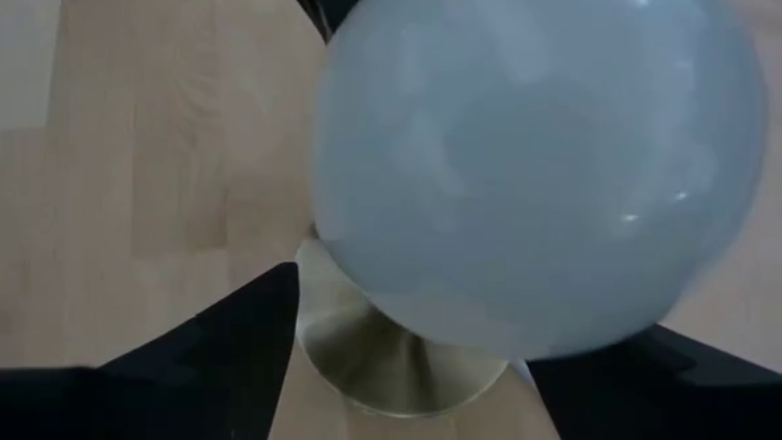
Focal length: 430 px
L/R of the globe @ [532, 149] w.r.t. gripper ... right
